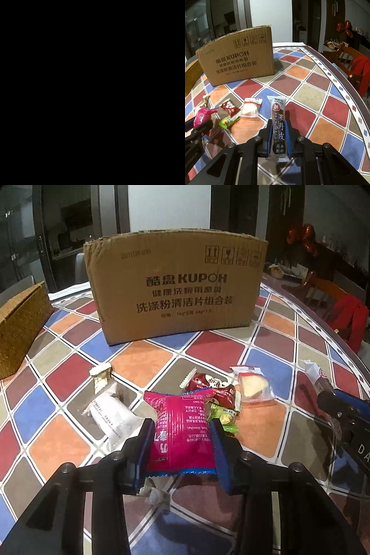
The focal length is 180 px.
How far is the chequered table at column 55, row 446 from me, looking through this camera?
134 mm.

The crinkled magenta foil snack packet at column 180, row 436 from the chequered table at column 55, row 446, distance?
144 mm.

Which of these two is further from the camera: the crinkled magenta foil snack packet at column 180, row 436, the surface at column 117, row 470?
The crinkled magenta foil snack packet at column 180, row 436.

How far away does the surface at column 298, row 335 sit from the point where this was shot?
277 mm.

What distance is the surface at column 51, row 363 from the camera at?
219 mm.

Pick the farther one: the surface at column 223, row 462 or the surface at column 183, row 403.
The surface at column 183, row 403.

What's the distance from my viewpoint to the surface at column 288, row 410?
171 mm.

Give me the depth of the surface at column 200, row 375.
183 mm.

